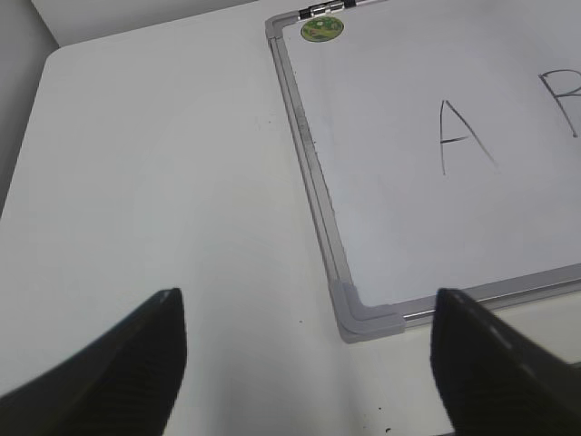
The white table at (x=162, y=181) appears at a camera distance of 47 cm.
The spot at (x=15, y=173) appears at a camera distance of 51 cm.
The spot at (x=425, y=411) appears at a camera distance of 30 cm.
The spot at (x=418, y=208) appears at a camera distance of 39 cm.
The spot at (x=504, y=409) appears at a camera distance of 8 cm.
